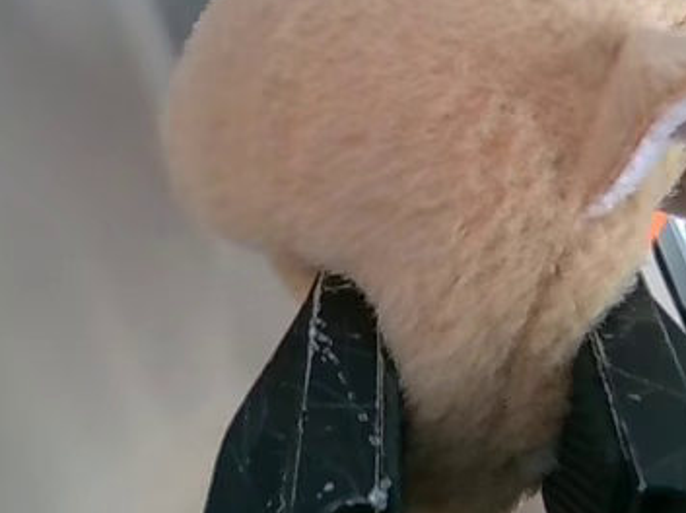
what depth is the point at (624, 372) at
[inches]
2.4 in.
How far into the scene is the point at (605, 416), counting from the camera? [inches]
2.4 in.
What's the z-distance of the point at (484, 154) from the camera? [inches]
2.6 in.
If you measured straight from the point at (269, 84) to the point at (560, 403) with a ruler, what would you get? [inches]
1.7 in.
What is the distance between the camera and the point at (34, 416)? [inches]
5.2 in.
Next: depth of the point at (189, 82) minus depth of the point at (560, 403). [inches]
1.1 in.
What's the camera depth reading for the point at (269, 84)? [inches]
3.2 in.
